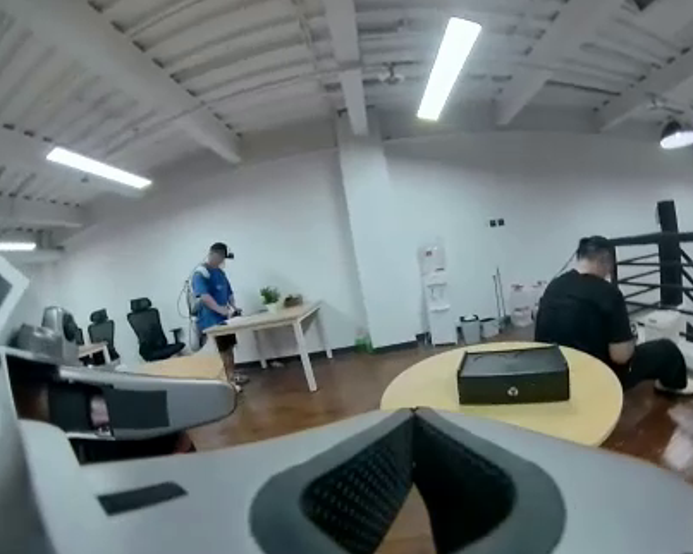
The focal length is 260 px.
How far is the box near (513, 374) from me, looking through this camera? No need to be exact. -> I'd estimate 47 cm.
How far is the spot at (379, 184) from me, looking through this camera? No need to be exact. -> I'd estimate 315 cm.
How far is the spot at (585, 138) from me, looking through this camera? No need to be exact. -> I'd estimate 267 cm.
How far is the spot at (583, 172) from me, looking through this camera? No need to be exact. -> I'd estimate 272 cm.
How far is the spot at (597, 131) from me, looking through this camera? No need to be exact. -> I'd estimate 259 cm.
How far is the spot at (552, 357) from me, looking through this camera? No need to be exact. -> I'd estimate 47 cm.
